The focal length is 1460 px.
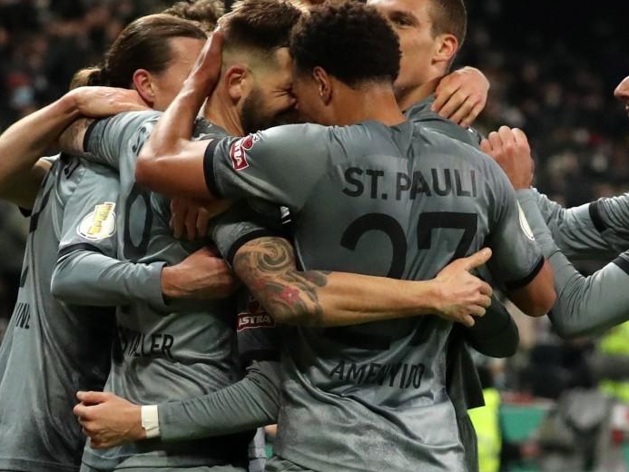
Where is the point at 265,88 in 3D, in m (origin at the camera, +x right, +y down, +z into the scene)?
(-0.14, -0.43, 4.28)

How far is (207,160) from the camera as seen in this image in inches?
154

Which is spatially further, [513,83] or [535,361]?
[513,83]

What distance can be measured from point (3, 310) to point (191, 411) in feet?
35.8

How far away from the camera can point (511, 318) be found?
14.6ft

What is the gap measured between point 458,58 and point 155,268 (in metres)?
20.4

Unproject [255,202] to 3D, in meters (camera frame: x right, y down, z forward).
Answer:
(-0.16, -0.09, 3.92)

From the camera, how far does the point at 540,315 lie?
4389 mm

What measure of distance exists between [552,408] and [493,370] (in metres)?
1.52

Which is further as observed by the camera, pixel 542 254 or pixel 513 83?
pixel 513 83

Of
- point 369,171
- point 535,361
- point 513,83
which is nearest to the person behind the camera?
point 369,171

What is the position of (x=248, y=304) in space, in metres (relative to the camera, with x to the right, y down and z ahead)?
(-0.19, 0.20, 4.18)

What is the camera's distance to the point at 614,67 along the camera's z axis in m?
27.3

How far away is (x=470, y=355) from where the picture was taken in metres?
4.49

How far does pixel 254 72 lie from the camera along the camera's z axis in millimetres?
4269

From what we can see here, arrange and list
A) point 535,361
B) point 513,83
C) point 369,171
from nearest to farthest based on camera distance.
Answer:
point 369,171 → point 535,361 → point 513,83

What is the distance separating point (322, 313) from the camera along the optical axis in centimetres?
379

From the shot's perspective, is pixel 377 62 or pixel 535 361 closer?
pixel 377 62

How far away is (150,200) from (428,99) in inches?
38.4

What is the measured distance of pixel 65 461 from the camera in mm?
4681

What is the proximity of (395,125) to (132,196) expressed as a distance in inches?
34.0

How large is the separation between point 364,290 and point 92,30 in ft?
47.2

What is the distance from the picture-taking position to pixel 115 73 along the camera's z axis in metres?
4.82
